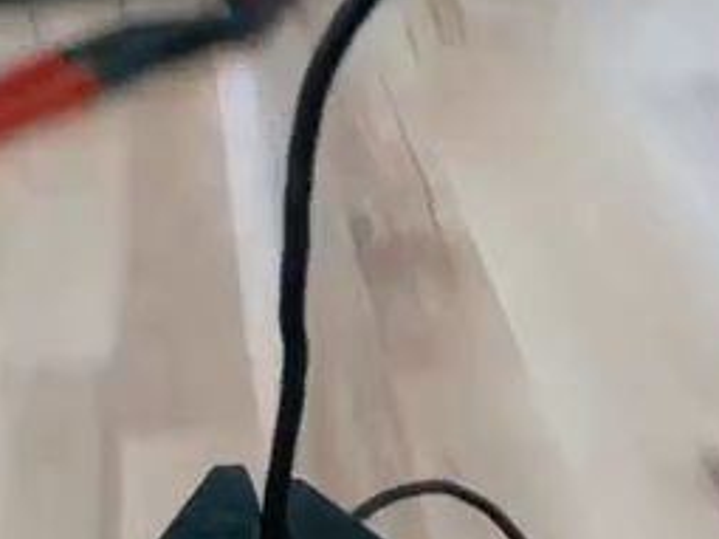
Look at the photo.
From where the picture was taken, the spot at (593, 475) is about 275 mm away.
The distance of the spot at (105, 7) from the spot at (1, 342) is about 270 mm.
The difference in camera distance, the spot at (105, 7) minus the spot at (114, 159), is 115 mm.
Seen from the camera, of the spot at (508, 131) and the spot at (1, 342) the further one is the spot at (508, 131).
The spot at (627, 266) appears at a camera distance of 347 mm.
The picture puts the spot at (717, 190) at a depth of 383 mm.
